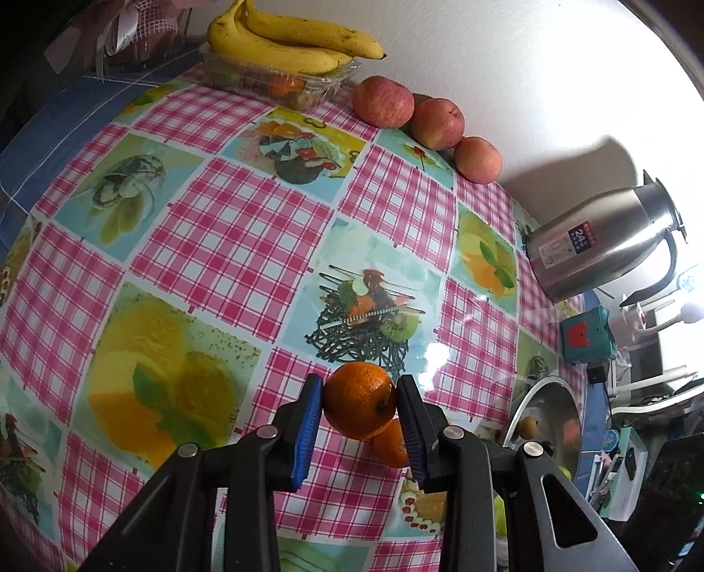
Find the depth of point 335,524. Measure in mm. 149 mm
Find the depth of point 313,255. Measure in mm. 203 mm
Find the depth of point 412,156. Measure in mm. 297 mm
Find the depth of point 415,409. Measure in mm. 87 mm
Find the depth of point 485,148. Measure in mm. 292 mm
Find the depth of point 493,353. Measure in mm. 255 mm
